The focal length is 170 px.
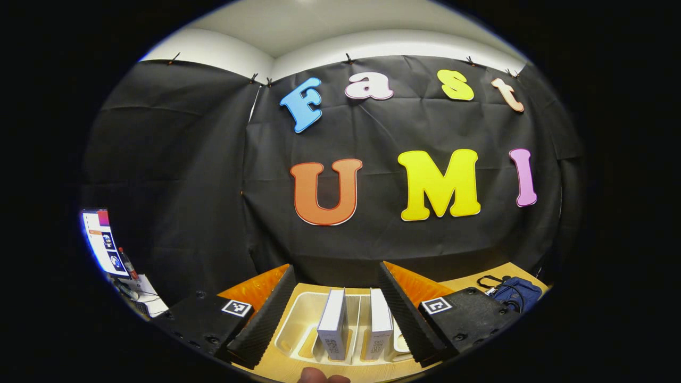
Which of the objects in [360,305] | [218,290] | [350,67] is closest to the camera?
[360,305]

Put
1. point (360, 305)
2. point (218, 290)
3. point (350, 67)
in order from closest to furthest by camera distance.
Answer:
point (360, 305)
point (218, 290)
point (350, 67)

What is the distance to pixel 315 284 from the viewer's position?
68.4 centimetres

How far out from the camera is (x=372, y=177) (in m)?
0.601

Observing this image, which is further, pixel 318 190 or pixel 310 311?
pixel 318 190

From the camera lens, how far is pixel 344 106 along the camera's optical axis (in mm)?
632

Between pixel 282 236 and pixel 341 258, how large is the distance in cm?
27.6

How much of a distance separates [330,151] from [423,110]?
429mm

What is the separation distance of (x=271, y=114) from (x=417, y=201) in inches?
30.69

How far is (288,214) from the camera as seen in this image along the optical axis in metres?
0.691

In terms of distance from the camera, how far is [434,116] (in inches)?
21.09

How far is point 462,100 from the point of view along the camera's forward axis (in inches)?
19.62

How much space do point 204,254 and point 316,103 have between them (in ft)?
2.906

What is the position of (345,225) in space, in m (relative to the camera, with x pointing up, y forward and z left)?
(-0.147, 0.631, -0.023)

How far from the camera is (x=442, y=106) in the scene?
0.525 meters

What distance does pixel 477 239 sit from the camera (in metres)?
0.507

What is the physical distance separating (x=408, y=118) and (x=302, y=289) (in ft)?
2.974

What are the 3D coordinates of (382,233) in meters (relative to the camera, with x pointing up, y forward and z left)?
(-0.174, 0.596, -0.159)

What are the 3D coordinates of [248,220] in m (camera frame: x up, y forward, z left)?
(-0.155, 0.714, 0.426)

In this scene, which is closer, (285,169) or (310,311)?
(310,311)

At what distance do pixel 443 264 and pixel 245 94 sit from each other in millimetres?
1339

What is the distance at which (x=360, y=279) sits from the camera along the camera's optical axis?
2.064 ft

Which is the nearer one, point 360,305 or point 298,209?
point 360,305
